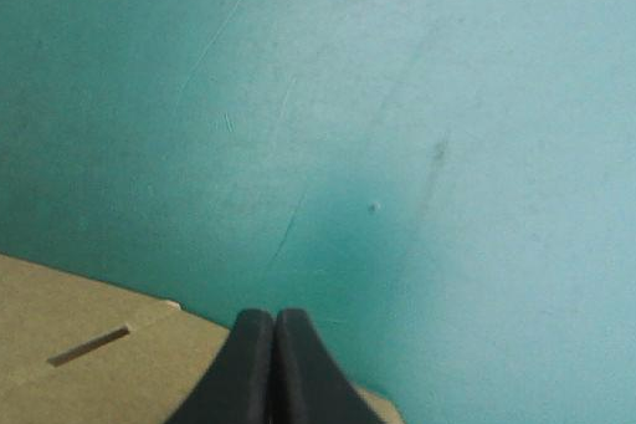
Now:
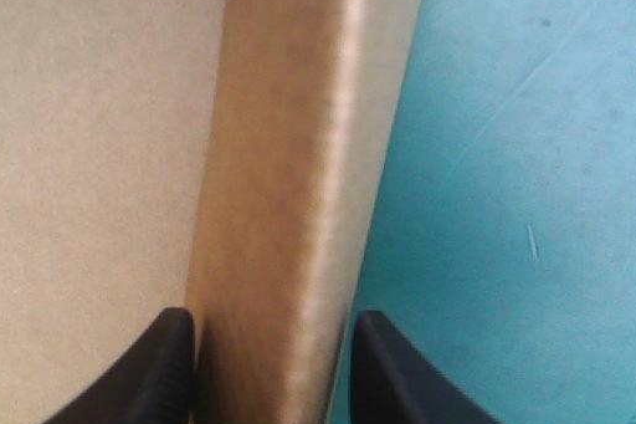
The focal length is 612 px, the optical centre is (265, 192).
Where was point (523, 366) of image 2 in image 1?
[236, 201]
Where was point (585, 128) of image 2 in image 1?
[252, 62]
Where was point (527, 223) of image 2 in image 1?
[230, 117]
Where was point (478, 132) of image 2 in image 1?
[200, 69]
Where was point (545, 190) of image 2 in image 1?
[237, 98]
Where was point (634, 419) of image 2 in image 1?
[296, 223]
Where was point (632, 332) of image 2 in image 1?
[289, 172]
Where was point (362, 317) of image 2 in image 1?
on the gripper
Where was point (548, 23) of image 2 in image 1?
[228, 8]
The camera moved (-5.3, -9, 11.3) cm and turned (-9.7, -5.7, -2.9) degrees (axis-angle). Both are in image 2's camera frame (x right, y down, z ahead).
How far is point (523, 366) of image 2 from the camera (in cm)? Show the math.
Match in image 1: (236, 201)
Lens distortion: small
Corrected for the turn = (236, 201) rotated by (9.7, 5.7, 2.9) degrees = (299, 97)
Disparity in y = 97 - 366 = -269 px
Pixels from centre = 97 - 192 = -95 px
Depth = (focal length · move down - pixels from centre · move ahead) / disparity = (612 · (-9) - (-95) · 11.3) / (-269) = (-5508 - (-1073.5)) / (-269) = -4434.5 / (-269) = 16.5 cm
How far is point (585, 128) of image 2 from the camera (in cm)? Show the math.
Match in image 1: (252, 62)
Lens distortion: small
Corrected for the turn = (252, 62) rotated by (9.7, 5.7, 2.9) degrees = (324, -51)
Disparity in x = 324 - 585 = -261 px
Pixels from centre = 324 - 265 = 59 px
Depth = (focal length · move right - pixels from centre · move ahead) / disparity = (612 · (-5.3) - 59 · 11.3) / (-261) = (-3243.6 - 666.7) / (-261) = -3910.3 / (-261) = 15.0 cm
